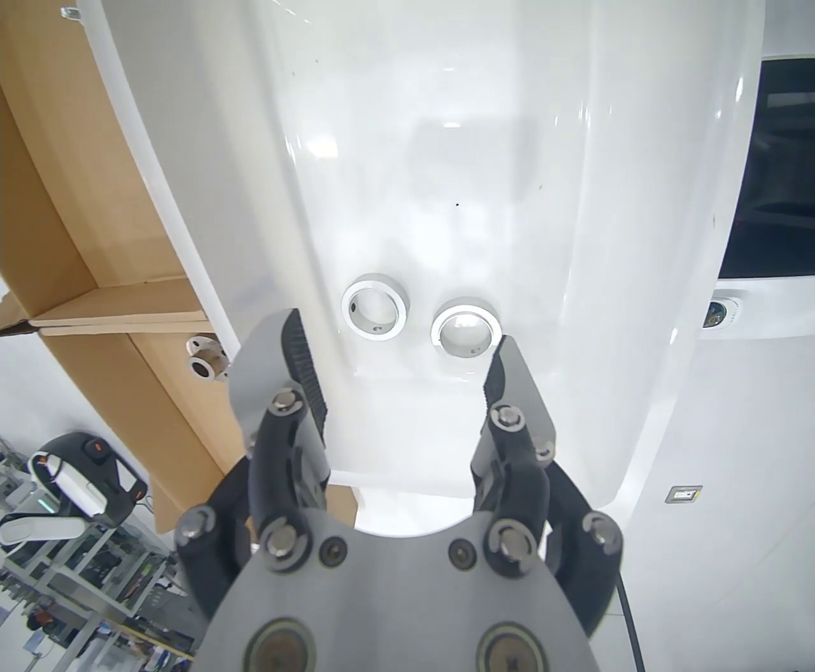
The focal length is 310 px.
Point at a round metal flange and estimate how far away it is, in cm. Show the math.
Location: (374, 304)
Edge pixels: (352, 283), (400, 331)
Apparent span = √((400 − 352)² + (331 − 283)²) = 68 px
Physical span ≈ 4.8 cm
Distance from the camera = focal length × physical span ÷ apparent span = 310 × 4.8 ÷ 68 = 21.9 cm
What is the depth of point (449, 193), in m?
0.182
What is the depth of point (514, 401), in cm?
9.8
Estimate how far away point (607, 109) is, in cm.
14.4
